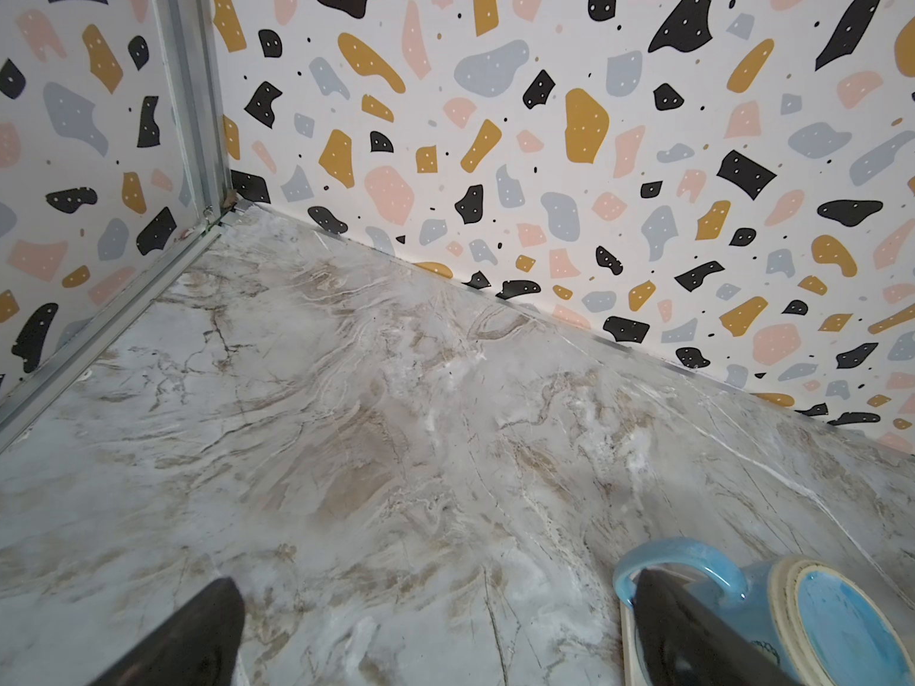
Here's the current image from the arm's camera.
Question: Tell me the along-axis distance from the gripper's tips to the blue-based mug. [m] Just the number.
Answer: 0.067

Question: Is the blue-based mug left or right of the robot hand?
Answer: right

